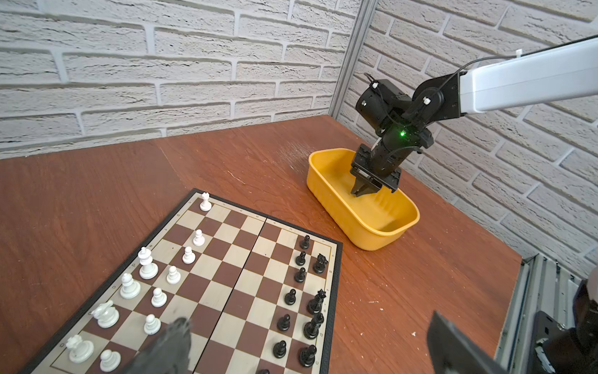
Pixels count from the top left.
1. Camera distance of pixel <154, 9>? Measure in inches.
17.7 in
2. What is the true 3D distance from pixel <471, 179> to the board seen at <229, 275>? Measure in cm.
68.6 cm
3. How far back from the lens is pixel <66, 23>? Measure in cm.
39.2 cm
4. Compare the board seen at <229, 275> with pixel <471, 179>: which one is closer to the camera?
The board seen at <229, 275>
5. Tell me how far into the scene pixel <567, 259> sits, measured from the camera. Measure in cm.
55.7 cm
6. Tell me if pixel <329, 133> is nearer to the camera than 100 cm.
Yes
